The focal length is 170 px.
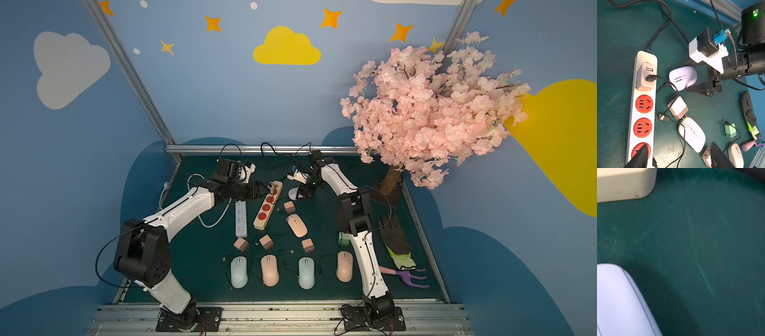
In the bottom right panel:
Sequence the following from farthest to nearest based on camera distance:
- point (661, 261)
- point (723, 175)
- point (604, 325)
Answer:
point (723, 175)
point (661, 261)
point (604, 325)

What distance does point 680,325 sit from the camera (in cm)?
11.4

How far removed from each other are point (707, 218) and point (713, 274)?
35 mm

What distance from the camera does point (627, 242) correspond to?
0.376 ft

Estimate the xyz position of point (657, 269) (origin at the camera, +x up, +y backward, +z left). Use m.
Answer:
(-0.010, -0.117, 0.015)

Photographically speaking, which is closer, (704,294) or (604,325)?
(604,325)

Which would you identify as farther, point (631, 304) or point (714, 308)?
point (714, 308)

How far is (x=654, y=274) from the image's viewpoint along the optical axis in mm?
116

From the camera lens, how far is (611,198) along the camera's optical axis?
0.363 ft

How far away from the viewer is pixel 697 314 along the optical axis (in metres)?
0.118

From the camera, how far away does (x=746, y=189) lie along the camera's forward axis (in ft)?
0.460

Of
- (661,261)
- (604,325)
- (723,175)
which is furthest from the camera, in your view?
(723,175)

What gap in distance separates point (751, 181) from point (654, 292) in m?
0.092

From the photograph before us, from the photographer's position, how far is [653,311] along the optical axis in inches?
4.37

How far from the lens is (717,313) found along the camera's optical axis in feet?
0.398

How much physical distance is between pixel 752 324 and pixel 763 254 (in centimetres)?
4.1

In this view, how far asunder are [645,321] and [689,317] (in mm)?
43

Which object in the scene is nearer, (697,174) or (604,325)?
(604,325)

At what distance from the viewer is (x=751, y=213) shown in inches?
5.44

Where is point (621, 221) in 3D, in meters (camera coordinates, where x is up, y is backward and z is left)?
(0.020, -0.116, 0.040)

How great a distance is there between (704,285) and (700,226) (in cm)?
3.6

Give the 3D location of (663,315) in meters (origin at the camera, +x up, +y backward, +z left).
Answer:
(-0.038, -0.112, 0.011)

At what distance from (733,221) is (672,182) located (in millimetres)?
46
